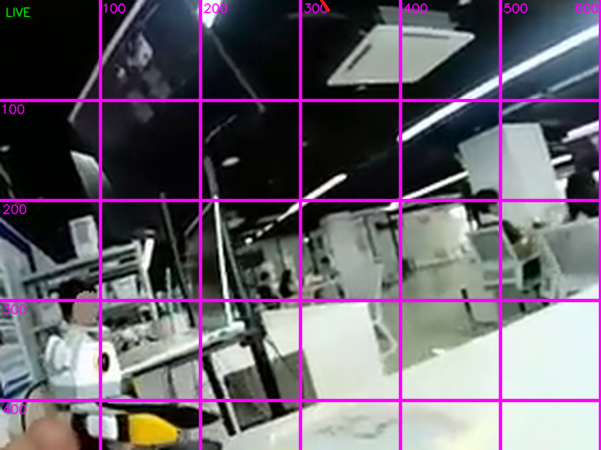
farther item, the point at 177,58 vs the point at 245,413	point at 245,413
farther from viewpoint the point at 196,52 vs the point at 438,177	point at 438,177
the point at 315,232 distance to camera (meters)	5.26
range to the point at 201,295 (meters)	0.96
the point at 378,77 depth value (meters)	3.85
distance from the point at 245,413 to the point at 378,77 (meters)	3.07
